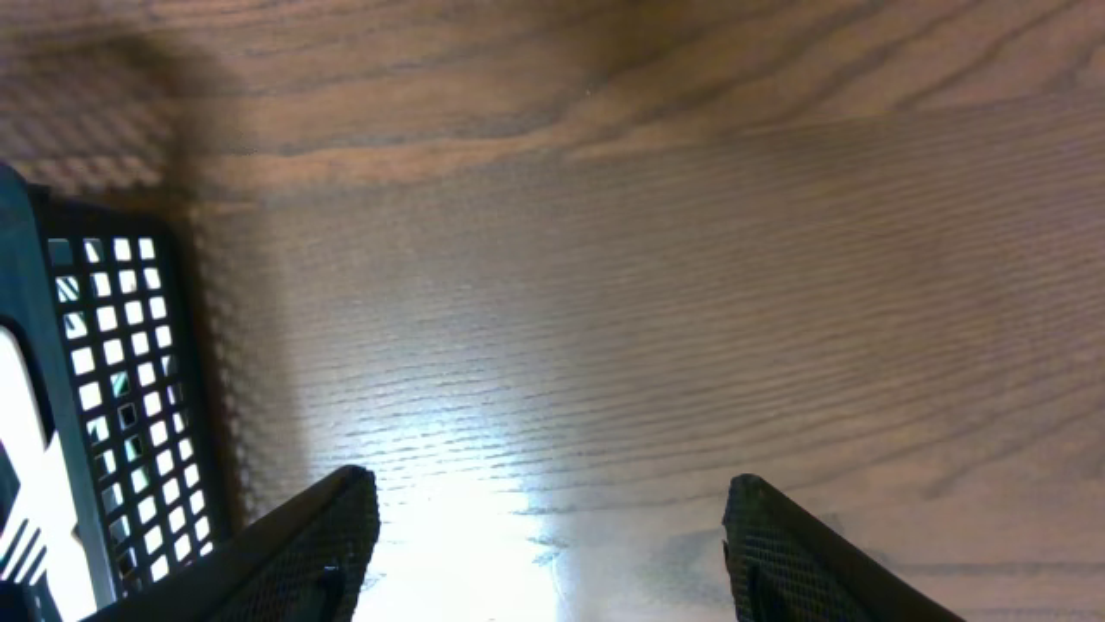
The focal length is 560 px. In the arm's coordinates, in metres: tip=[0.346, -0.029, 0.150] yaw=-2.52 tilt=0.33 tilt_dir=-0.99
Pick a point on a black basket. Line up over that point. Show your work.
Black basket: pixel (94, 308)
Spot straight below the gripper: (544, 351)
Gap right in the picture ≈ -0.157 m
Gap up in the picture ≈ 0.025 m
Picture right, in the arm's axes = (cos(yaw), sin(yaw)) = (cos(-2.52), sin(-2.52)) = (-0.813, -0.582)
Picture up, in the arm's axes = (-sin(yaw), cos(yaw)) = (0.582, -0.813)
Move = gap right × picture right + gap up × picture up = -0.157 × (-0.813, -0.582) + 0.025 × (0.582, -0.813) = (0.142, 0.071) m
Goal = tip + move = (0.346, -0.029) + (0.142, 0.071) = (0.488, 0.042) m
Distance to move = √(0.142² + 0.071²) = 0.159 m
Lined up before moving (within 0.02 m)? 0.159 ≥ 0.02, so no
